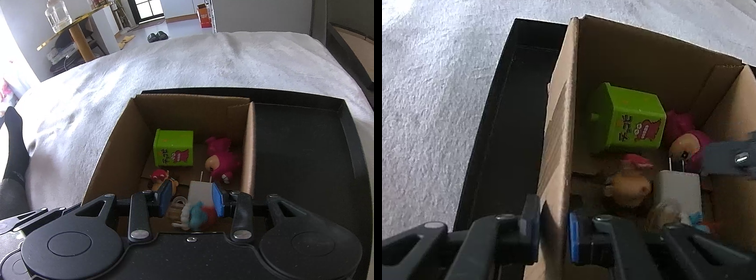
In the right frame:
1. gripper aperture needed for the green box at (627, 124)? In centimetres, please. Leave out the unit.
6.1
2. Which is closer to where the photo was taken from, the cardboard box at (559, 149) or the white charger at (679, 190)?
cardboard box
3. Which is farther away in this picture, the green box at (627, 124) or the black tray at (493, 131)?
black tray
